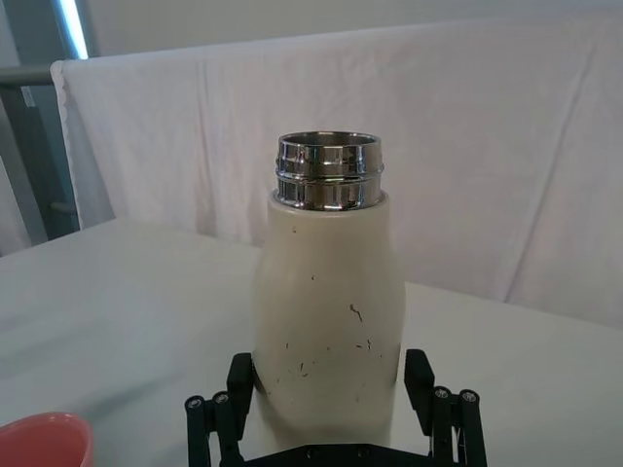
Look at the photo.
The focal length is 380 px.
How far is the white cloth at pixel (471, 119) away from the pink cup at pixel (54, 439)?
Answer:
477 mm
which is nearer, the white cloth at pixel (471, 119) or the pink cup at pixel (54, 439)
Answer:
the pink cup
